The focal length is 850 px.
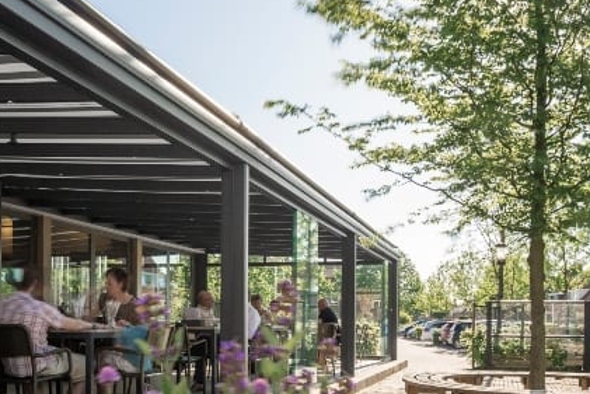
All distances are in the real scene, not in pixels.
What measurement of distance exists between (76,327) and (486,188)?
15.5 feet

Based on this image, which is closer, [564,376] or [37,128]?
[37,128]

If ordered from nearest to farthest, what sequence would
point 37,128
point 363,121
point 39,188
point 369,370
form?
point 37,128
point 363,121
point 39,188
point 369,370

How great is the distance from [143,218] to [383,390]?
607cm

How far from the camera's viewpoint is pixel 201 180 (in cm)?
1102

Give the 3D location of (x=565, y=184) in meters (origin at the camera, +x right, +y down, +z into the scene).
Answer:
(2.89, -0.14, 8.89)

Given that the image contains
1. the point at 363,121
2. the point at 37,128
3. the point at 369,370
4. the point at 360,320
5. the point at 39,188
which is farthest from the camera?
the point at 360,320

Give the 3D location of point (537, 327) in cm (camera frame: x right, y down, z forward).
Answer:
(280, 150, 959)

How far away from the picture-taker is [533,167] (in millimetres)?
8370

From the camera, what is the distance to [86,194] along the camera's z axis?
13647mm

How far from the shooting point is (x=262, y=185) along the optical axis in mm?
9755

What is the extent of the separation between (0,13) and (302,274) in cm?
816

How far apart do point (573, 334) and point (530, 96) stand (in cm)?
1028

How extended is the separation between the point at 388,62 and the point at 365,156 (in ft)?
4.24

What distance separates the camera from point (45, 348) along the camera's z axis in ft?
24.1

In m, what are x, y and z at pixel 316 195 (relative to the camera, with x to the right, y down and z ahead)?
(0.30, -0.02, 11.80)

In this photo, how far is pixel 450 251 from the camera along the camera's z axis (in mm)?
11808

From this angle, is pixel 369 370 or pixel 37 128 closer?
pixel 37 128

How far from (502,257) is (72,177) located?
421 inches

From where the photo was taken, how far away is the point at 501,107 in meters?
8.90

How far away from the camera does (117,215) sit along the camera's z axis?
16.6m

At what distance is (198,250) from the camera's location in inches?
975

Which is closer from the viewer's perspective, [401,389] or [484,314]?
[401,389]
